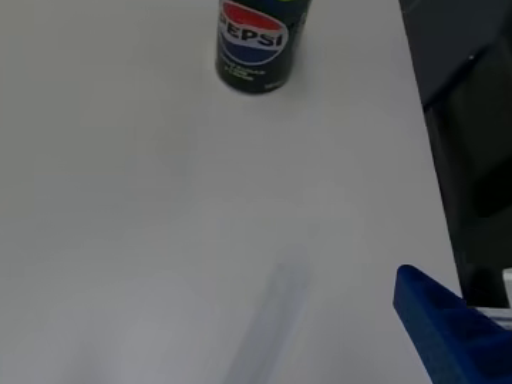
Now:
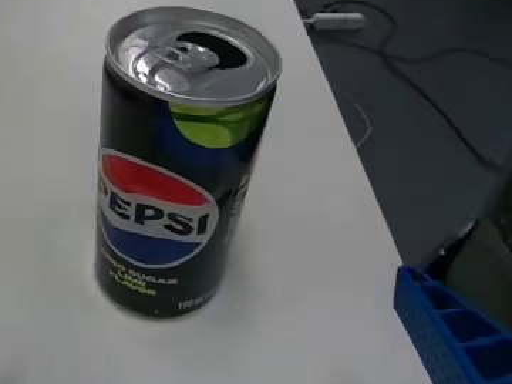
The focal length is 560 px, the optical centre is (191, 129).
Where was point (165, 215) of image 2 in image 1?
[258, 35]
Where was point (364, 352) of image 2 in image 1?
[374, 114]
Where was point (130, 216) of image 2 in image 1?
[238, 36]
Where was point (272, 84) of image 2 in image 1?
out of view
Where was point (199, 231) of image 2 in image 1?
[277, 44]
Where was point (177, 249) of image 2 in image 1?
[264, 54]
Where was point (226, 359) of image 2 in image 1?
[291, 116]
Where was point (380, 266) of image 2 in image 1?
[395, 65]
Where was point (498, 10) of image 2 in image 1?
out of view
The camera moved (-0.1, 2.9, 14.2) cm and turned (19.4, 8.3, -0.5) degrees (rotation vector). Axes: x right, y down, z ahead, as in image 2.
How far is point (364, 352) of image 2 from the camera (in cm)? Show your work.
Same point in image 1: (374, 114)
Lens distortion: small
With the camera's turn undone = (374, 114) rotated by (-19.4, -8.3, 0.5) degrees = (293, 308)
Disparity in x = 293 - 364 = -71 px
Pixels from centre = 293 - 191 = 102 px
Depth = (focal length · move right - pixels from centre · move ahead) / disparity = (560 · (-0.1) - 102 · 14.2) / (-71) = (-56 - 1448.4) / (-71) = -1504.4 / (-71) = 21.2 cm
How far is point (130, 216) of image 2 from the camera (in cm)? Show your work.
Same point in image 1: (238, 36)
Lens distortion: small
With the camera's turn undone = (238, 36) rotated by (-19.4, -8.3, 0.5) degrees = (156, 228)
Disparity in x = 156 - 130 = 26 px
Pixels from centre = 156 - 191 = -35 px
Depth = (focal length · move right - pixels from centre · move ahead) / disparity = (560 · (-0.1) - (-35) · 14.2) / 26 = (-56 - (-497)) / 26 = 441 / 26 = 17.0 cm
